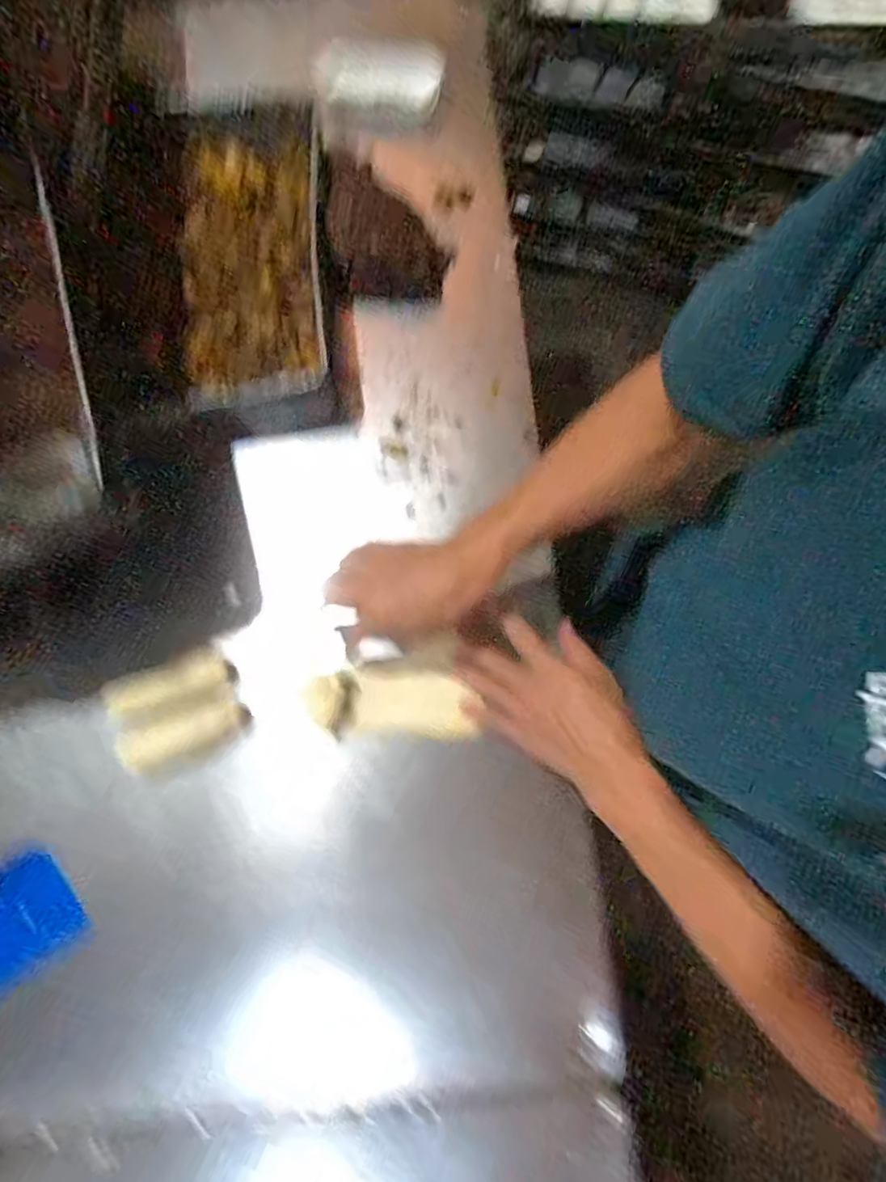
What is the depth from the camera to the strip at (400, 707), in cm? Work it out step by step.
Edge pixels: (301, 700), (466, 705)
Real size parallel to the image plane ~ 14.7 cm
Apparent size = sqrt((466 - 301)**2 + (705 - 700)**2) = 165 px
Focal length ~ 560 px
Depth = focal length * real size / apparent size = 560 * 14.7 / 165 = 49.9 cm
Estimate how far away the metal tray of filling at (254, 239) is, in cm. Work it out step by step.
Edge pixels: (246, 110), (256, 405)
Real size parallel to the image plane ~ 30.5 cm
Apparent size = sqrt((256 - 246)**2 + (405 - 110)**2) = 295 px
Depth = focal length * real size / apparent size = 560 * 30.5 / 295 = 57.9 cm
